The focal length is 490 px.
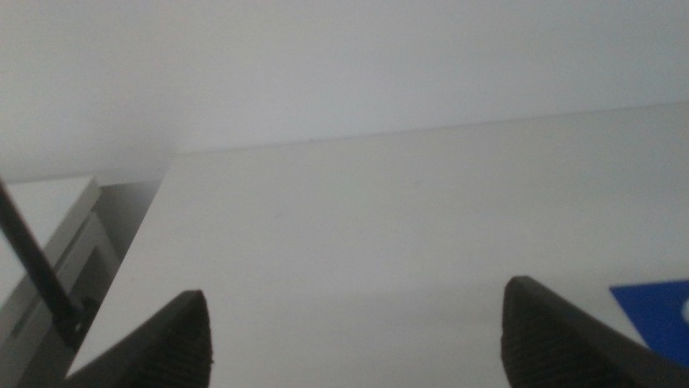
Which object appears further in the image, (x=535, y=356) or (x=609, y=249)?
(x=609, y=249)

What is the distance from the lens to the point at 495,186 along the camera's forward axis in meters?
0.481

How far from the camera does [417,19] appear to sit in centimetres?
54.9

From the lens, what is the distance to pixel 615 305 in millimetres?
340

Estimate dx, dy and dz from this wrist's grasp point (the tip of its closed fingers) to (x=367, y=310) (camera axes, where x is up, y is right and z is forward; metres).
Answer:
(-0.056, 0.009, 0.242)

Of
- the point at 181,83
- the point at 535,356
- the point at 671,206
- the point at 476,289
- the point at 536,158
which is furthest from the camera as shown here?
the point at 181,83

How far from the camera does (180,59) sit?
0.561 m

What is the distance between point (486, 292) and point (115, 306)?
0.292 m

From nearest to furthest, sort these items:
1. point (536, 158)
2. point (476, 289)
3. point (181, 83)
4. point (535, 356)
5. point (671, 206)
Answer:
1. point (535, 356)
2. point (476, 289)
3. point (671, 206)
4. point (536, 158)
5. point (181, 83)

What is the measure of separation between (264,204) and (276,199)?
0.013m

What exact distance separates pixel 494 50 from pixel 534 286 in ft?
1.700

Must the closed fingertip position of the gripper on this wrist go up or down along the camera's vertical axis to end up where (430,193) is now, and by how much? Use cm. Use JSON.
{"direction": "up", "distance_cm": 3.2}

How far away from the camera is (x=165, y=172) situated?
2.107 feet

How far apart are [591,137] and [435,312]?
320 millimetres

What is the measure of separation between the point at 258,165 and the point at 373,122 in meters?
0.154

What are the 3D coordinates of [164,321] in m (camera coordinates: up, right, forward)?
(-0.025, -0.037, 0.097)

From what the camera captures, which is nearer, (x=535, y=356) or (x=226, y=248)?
(x=535, y=356)

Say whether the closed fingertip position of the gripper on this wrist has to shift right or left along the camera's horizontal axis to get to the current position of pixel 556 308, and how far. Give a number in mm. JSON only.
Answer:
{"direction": "right", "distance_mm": 37}

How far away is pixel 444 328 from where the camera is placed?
34.0 centimetres

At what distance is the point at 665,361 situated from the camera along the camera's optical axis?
0.078m

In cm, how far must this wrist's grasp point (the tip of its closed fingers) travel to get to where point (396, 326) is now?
23.8

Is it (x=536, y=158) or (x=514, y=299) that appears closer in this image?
(x=514, y=299)

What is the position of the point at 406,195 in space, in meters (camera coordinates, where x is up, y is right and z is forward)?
(0.001, 0.056, 0.485)

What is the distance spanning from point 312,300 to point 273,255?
0.228 feet

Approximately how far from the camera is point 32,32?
0.536 m

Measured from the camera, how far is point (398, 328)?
1.129 ft

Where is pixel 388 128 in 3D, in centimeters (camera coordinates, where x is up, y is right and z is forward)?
(8.6, 4.9, 62.0)
